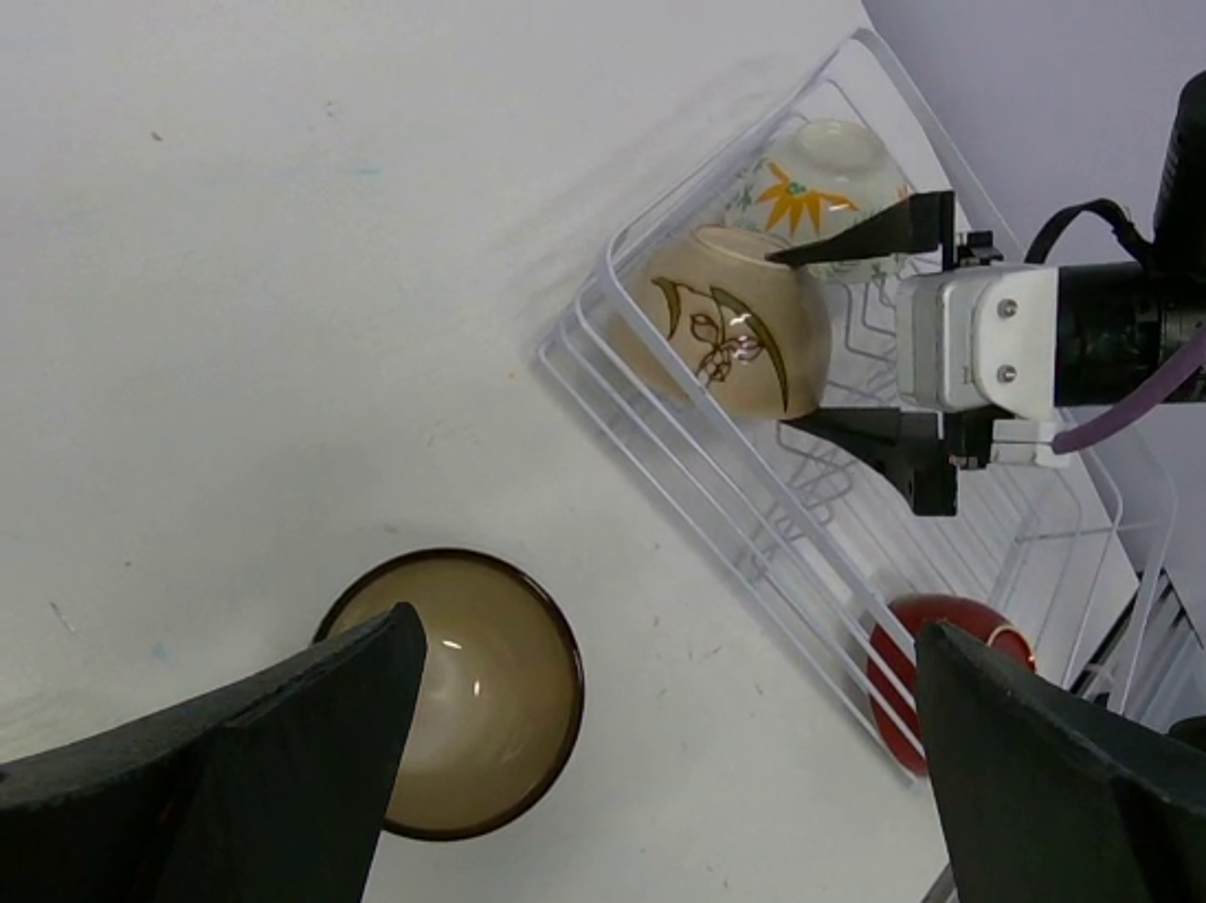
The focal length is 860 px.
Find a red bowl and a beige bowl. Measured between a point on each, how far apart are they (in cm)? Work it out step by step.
Red bowl: pixel (989, 616), depth: about 51.6 cm
Beige bowl: pixel (495, 726), depth: about 38.0 cm
Gap in the image plane: about 26.7 cm
Depth gap = 51.6 - 38.0 = 13.6 cm
Straight-line distance = sqrt(gap in the image plane^2 + depth gap^2) = sqrt(26.7^2 + 13.6^2) = 30.0 cm
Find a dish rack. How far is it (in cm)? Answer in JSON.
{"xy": [769, 473], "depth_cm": 38.8}
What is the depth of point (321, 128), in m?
0.414
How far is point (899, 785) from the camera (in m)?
0.555
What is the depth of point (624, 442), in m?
0.482
